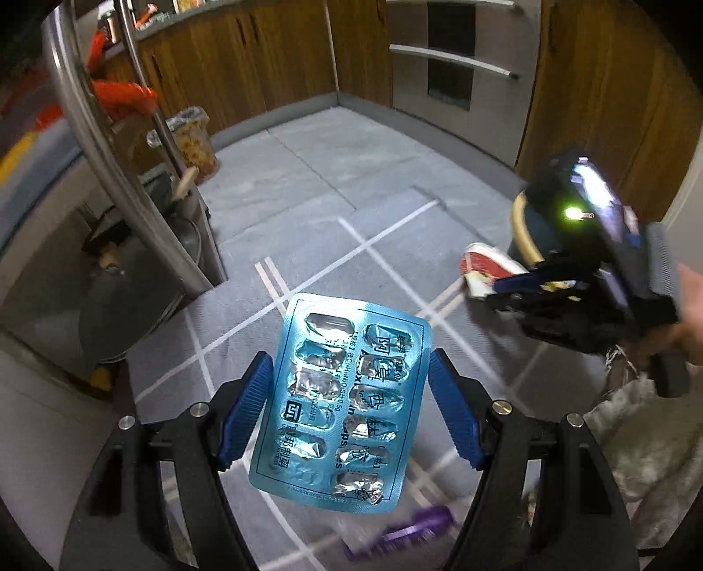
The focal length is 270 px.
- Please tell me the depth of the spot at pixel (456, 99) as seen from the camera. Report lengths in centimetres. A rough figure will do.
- It's roughly 66cm from the lens.
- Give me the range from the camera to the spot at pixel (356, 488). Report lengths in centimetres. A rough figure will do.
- Maybe 9cm.
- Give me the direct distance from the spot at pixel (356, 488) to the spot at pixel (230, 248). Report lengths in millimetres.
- Roughly 728mm in a straight line.
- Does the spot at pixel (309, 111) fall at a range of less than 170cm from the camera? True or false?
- true
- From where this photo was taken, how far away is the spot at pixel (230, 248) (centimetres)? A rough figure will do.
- 71cm or so.
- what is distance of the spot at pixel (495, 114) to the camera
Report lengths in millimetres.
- Looks like 577mm.
